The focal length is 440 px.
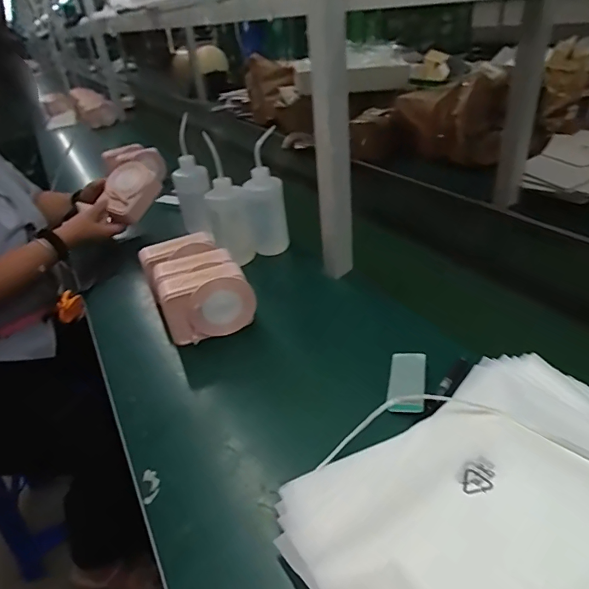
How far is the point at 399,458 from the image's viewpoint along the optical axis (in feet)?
1.432

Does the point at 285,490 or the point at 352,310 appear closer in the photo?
the point at 285,490

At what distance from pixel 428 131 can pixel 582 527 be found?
1.084m

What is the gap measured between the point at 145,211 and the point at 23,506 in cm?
95.2

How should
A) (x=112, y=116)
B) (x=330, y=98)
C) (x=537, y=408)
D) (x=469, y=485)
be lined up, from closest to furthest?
(x=469, y=485)
(x=537, y=408)
(x=330, y=98)
(x=112, y=116)

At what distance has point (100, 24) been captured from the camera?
6.201ft

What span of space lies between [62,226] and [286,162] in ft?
2.777

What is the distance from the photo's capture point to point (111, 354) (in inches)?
26.41

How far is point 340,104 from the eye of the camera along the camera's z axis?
24.71 inches

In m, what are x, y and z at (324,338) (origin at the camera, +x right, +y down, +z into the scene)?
(0.053, 0.077, 0.773)

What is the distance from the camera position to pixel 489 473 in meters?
0.381

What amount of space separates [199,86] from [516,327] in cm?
202.5

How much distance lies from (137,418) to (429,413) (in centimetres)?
36.6

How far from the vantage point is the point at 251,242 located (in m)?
0.839

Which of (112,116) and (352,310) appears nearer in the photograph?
(352,310)

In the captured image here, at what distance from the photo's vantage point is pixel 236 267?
65.1cm

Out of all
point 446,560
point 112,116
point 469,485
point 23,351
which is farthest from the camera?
point 112,116

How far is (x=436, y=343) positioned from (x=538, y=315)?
0.678 feet

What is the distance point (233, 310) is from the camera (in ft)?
2.129

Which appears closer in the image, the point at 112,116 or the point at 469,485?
the point at 469,485

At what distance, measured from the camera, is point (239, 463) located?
482mm

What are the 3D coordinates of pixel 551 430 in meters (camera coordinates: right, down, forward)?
(0.246, 0.130, 0.417)

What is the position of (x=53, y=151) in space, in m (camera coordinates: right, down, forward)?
(-1.119, -0.663, 2.028)
